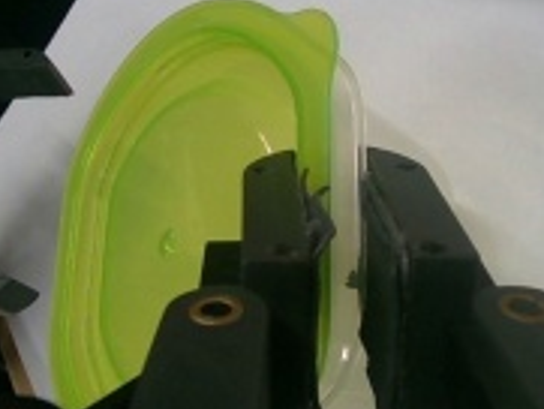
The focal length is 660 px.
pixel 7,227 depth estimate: 37 cm.
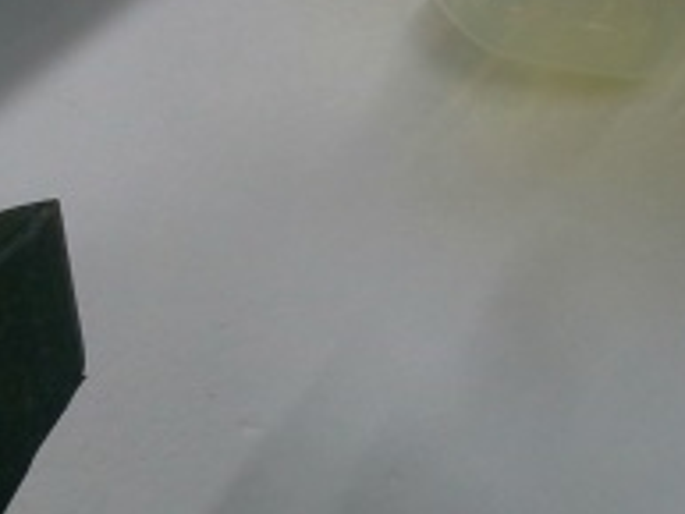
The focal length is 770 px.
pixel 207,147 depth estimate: 18 cm.
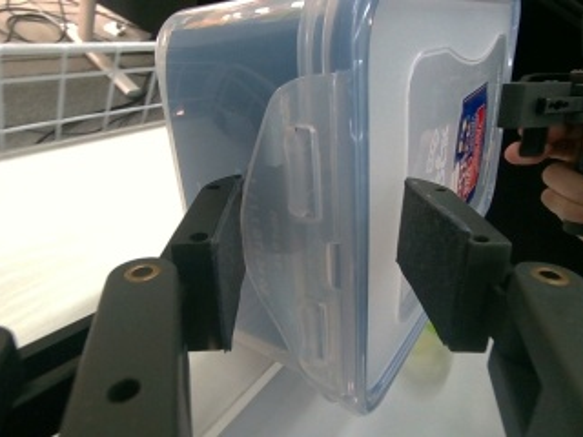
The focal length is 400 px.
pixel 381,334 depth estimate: 16 cm.
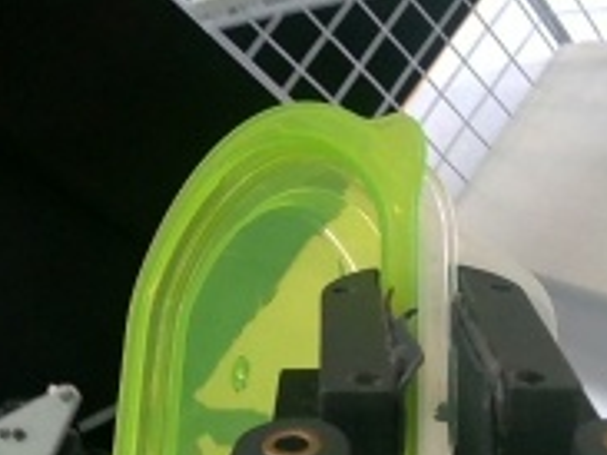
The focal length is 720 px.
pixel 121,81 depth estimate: 120 cm.
